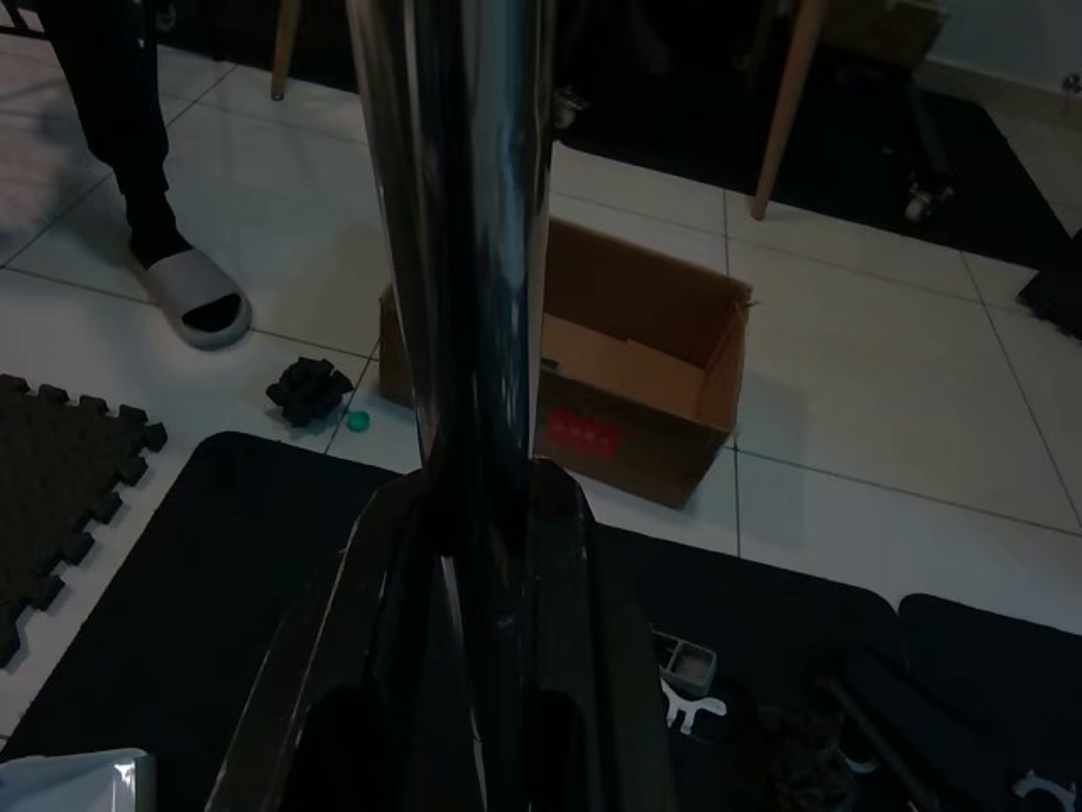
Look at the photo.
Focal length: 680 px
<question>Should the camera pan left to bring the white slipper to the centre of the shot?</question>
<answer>yes</answer>
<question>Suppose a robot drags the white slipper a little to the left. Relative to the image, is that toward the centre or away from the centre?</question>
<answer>away from the centre</answer>
